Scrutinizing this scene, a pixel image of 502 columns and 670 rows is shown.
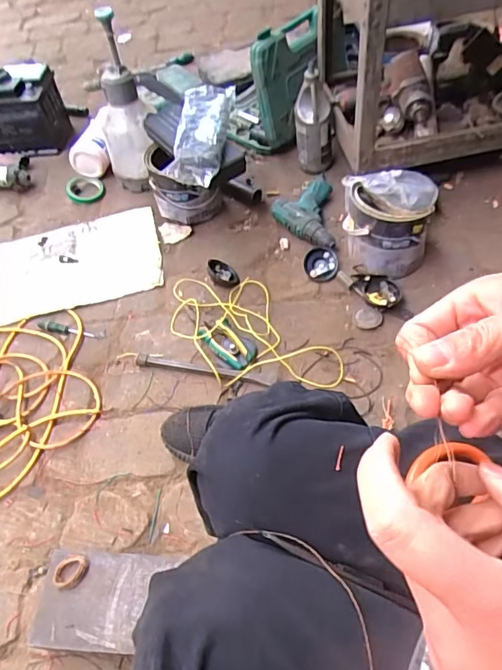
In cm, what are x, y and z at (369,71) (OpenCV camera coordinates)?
(21.1, -46.9, 89.0)

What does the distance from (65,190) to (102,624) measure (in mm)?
942

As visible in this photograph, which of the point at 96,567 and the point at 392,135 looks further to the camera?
the point at 392,135

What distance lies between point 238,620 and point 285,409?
147 millimetres

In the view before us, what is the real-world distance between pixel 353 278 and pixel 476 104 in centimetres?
50.6

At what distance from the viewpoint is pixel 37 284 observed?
1079 mm

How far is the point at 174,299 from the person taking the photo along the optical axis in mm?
1019

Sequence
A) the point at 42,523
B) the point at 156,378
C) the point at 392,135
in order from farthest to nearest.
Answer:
1. the point at 392,135
2. the point at 156,378
3. the point at 42,523

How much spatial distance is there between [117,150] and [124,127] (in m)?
0.067

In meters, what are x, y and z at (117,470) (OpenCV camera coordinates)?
(-0.220, 0.223, 0.824)

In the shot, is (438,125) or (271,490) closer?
(271,490)

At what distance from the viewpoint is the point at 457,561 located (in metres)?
0.155

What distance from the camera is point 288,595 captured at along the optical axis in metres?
0.294

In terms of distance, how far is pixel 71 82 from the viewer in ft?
4.848

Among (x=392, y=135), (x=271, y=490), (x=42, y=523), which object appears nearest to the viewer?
(x=271, y=490)

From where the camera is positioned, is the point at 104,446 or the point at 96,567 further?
the point at 104,446

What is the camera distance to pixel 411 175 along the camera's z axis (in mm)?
1047

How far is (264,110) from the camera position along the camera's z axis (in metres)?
1.126

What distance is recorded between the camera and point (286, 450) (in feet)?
1.127

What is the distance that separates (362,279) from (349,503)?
69.8cm

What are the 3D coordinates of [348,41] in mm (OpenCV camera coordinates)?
(266, -801, 1365)

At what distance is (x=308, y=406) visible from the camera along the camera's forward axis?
15.36 inches

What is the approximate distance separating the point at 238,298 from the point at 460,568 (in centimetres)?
85.7
